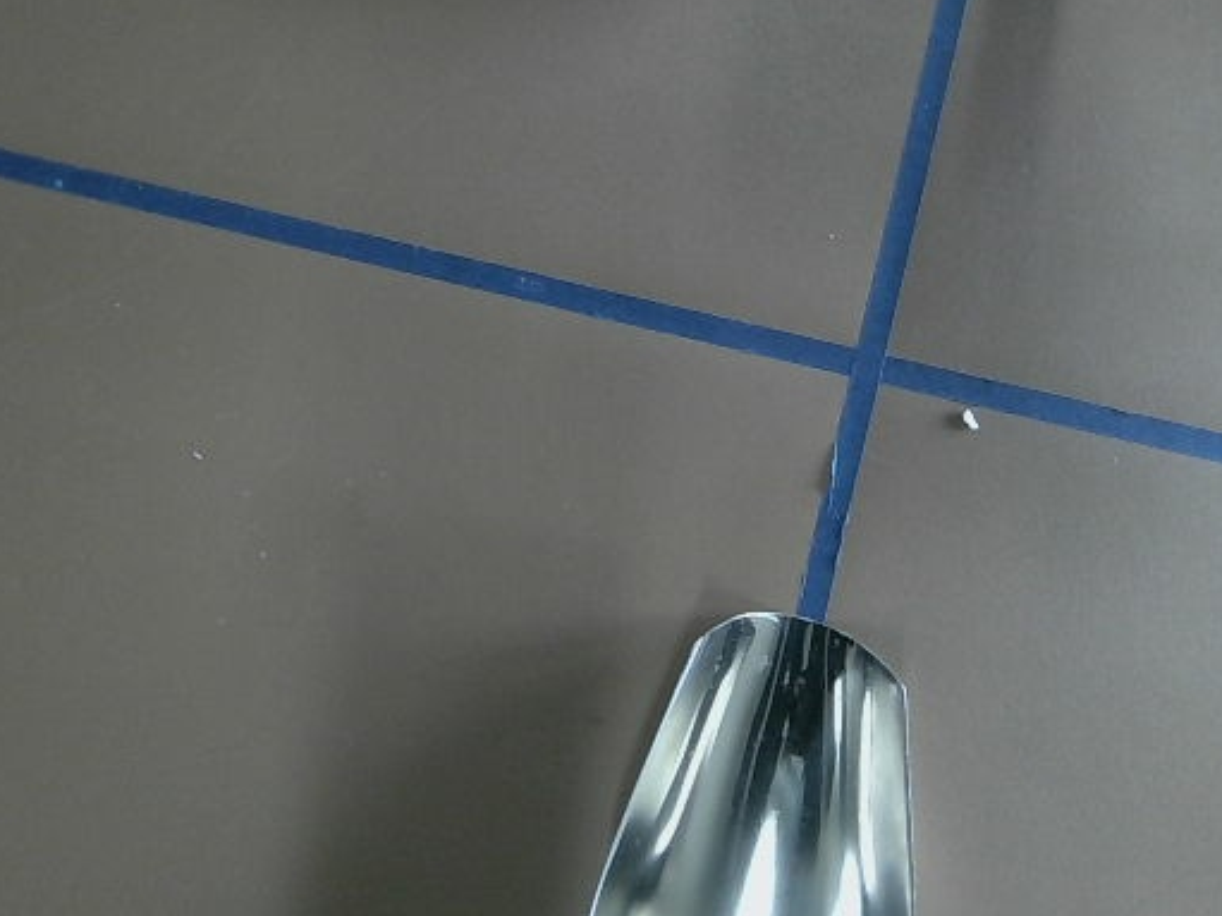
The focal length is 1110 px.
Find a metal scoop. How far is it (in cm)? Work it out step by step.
Pixel: (756, 893)
Edge pixels: (625, 814), (907, 814)
Size in the image = 907 − 625 = 282 px
Physical size ≈ 9.0 cm
Distance = focal length × physical size ÷ size in the image = 1110 × 9.0 ÷ 282 = 35.4 cm
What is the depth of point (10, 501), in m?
0.372
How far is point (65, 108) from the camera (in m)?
0.385
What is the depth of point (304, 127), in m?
0.386
